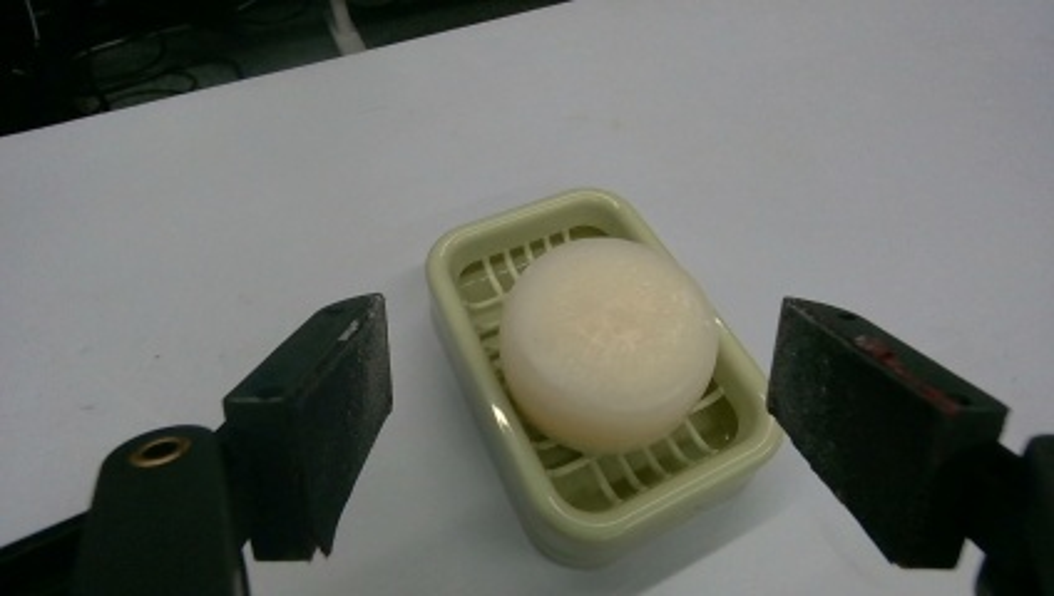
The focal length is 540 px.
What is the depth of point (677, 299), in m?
0.161
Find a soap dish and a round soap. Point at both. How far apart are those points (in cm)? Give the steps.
Soap dish: pixel (597, 502), depth ≈ 16.4 cm
Round soap: pixel (610, 319), depth ≈ 15.8 cm
Gap across the image ≈ 5.6 cm
Depth gap = 16.4 - 15.8 = 0.6 cm
Distance = √(gap across the image² + depth gap²) = √(5.6² + 0.6²) = 5.6 cm
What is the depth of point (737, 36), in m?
0.339
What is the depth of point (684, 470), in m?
0.156
